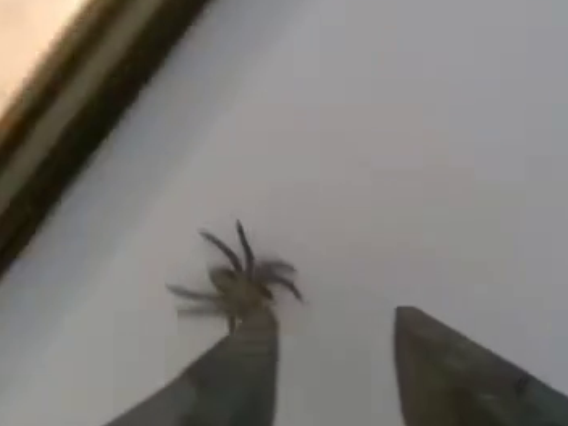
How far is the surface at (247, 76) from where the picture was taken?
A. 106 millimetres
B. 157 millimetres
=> B. 157 millimetres
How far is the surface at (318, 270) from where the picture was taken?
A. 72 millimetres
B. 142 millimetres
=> B. 142 millimetres
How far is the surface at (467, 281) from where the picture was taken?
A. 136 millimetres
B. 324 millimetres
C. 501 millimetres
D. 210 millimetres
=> A. 136 millimetres
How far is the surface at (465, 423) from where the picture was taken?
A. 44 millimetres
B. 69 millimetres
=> B. 69 millimetres
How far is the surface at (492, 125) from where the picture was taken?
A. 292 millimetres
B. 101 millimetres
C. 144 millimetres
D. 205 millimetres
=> C. 144 millimetres
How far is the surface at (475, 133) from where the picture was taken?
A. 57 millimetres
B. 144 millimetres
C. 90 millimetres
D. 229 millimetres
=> B. 144 millimetres
